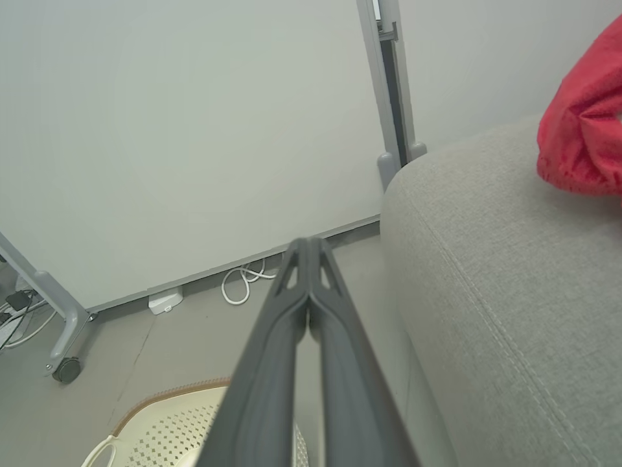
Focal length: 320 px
From the camera, how far is point (516, 55)? In cm, please. Answer: 66 cm
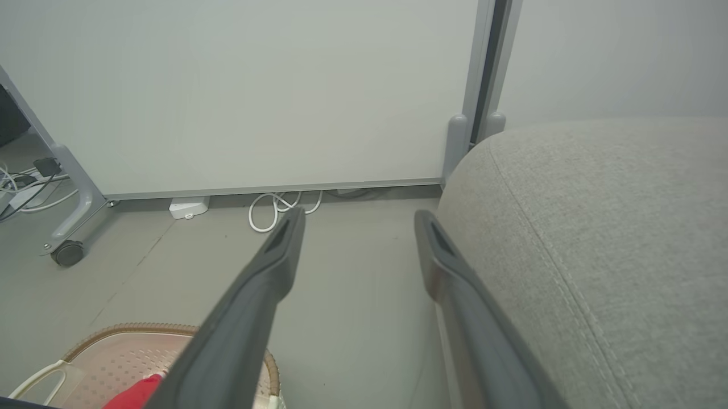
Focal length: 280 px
From the camera, how far is point (660, 62)? In cm, please. Answer: 50 cm
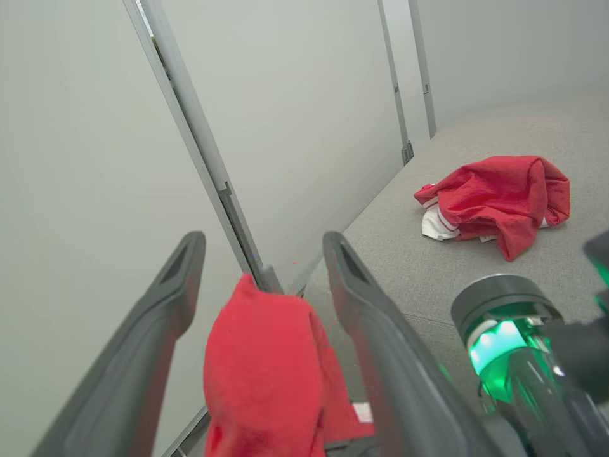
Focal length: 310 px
From the camera, how far is point (216, 155)? In cm, please. Answer: 70 cm
